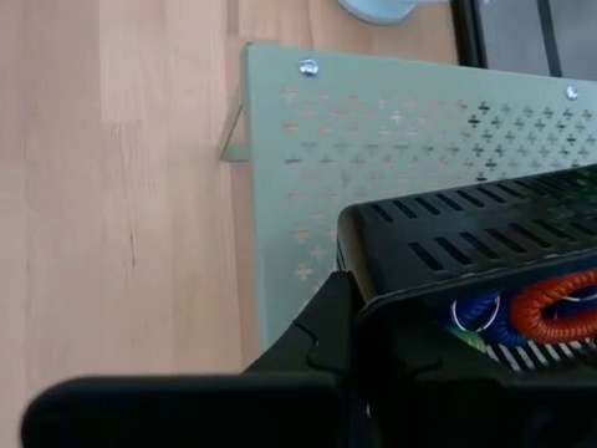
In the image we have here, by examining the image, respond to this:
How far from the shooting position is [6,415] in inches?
10.40

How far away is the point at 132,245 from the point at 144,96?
11.5 cm

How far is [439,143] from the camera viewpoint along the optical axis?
0.207 meters

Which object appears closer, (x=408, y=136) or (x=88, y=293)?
(x=408, y=136)

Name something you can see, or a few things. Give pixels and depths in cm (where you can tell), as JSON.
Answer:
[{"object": "black mesh basket", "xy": [518, 269]}, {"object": "pale green perforated stand", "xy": [419, 137], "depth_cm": 20.3}]

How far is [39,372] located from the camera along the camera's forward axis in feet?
0.893

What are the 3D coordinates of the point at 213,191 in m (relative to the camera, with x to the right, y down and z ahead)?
(-0.066, -0.026, 0.321)

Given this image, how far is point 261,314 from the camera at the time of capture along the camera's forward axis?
16.9 cm

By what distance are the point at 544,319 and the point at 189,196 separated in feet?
0.827

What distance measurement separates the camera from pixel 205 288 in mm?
310

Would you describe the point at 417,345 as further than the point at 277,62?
No

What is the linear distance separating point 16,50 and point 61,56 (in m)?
0.028

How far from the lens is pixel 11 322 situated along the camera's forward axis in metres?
0.272

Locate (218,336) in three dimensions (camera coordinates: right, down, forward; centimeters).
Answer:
(-6.0, 8.5, 30.7)

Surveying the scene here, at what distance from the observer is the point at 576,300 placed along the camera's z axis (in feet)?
0.441

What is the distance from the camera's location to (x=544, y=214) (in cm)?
10.7

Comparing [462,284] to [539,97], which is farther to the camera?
[539,97]

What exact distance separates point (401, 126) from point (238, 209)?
0.163m
